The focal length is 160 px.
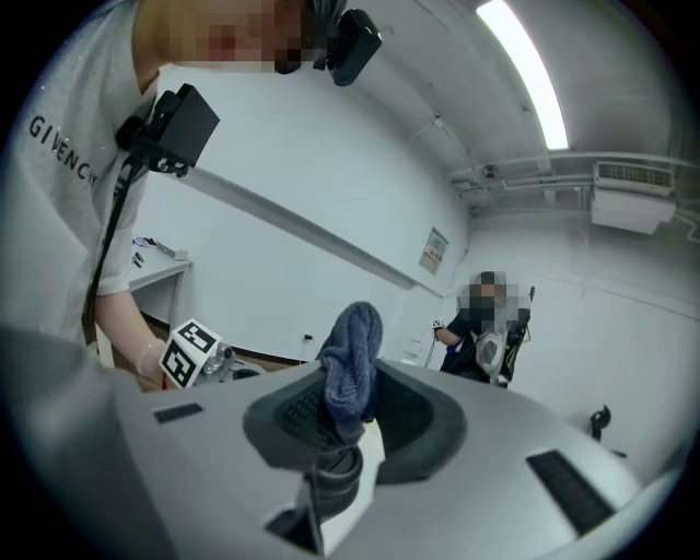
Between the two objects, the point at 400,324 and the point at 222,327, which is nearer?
the point at 222,327

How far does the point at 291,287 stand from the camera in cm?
155.1

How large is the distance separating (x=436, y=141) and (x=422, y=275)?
5.717 ft

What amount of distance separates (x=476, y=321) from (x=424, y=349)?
1.840 meters

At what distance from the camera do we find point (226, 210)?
1.189m

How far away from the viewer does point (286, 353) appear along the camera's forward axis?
64.48 inches

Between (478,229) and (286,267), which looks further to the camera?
(478,229)

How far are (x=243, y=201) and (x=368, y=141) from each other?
4.549 ft

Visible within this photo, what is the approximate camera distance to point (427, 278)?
7.079ft

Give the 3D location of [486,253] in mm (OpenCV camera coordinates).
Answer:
(2044, -377, 2142)

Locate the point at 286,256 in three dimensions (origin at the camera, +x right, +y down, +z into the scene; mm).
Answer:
(-638, -199, 1480)

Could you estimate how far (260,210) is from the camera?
1312mm

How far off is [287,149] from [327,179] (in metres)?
0.462

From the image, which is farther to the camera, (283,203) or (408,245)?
(408,245)

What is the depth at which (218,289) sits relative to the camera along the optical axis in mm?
1270

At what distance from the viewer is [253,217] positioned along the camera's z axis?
1296 mm

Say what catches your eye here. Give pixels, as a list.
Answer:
- cloth (352,360)

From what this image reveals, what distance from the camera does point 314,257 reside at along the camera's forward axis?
1590 millimetres
